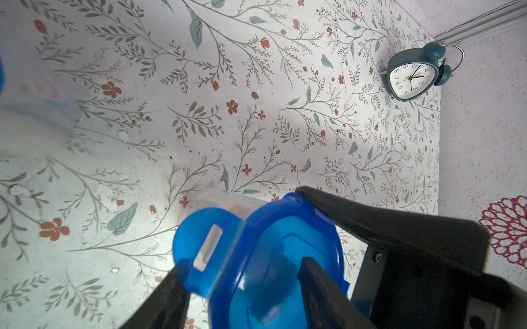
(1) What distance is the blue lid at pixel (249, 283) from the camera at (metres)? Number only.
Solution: 0.095
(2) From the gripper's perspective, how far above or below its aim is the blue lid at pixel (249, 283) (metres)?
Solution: 0.007 down
